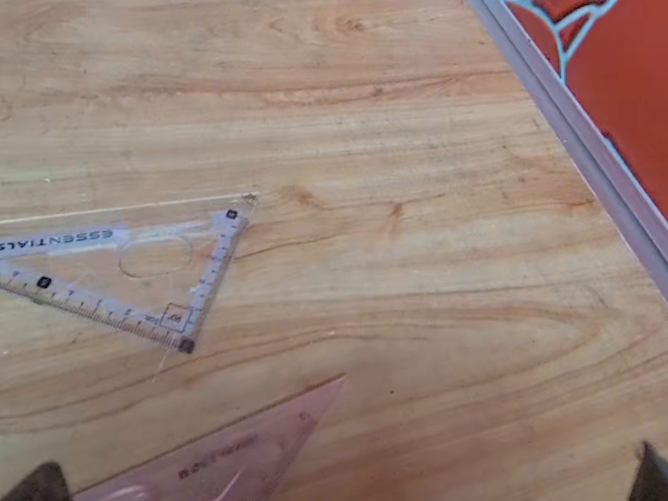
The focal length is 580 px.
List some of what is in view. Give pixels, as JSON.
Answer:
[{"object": "clear triangle", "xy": [98, 267]}]

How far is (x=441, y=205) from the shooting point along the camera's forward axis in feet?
0.823

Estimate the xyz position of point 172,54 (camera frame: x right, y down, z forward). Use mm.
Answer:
(-79, -91, 276)

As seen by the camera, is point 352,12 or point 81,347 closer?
point 81,347

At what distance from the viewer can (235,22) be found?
29.9cm

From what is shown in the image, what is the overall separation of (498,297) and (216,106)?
0.146m

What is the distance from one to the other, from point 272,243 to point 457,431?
0.297 feet

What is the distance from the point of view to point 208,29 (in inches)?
11.44

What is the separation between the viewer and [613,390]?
8.50 inches

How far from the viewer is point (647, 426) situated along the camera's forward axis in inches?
8.27

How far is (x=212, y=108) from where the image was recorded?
0.259 metres

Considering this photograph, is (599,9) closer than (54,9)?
No

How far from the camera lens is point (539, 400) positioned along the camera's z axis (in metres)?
0.208

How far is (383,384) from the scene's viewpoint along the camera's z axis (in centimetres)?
20.2

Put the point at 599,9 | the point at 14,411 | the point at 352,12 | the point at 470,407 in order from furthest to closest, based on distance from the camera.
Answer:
the point at 599,9 → the point at 352,12 → the point at 470,407 → the point at 14,411

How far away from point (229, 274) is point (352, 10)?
18.6cm

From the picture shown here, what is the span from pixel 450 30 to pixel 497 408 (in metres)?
0.216

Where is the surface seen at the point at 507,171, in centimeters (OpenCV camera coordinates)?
(8.3, -3.6, 27.0)
